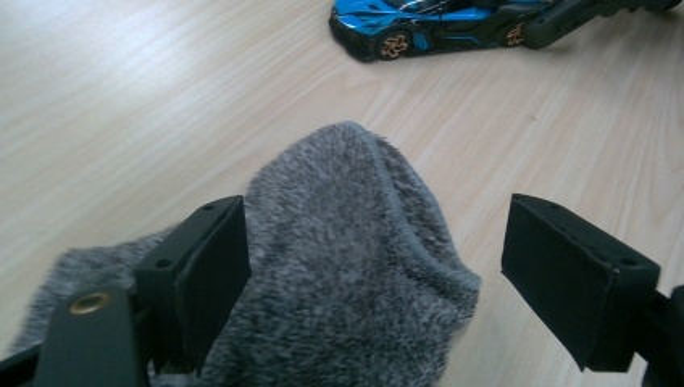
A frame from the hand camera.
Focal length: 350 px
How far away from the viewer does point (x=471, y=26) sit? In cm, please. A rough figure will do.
Roughly 22 cm.

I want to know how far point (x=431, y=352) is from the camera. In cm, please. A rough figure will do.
That's 12 cm.

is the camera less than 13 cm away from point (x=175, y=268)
Yes.

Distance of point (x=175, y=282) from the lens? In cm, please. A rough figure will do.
That's 6 cm.

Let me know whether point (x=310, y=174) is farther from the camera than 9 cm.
Yes.

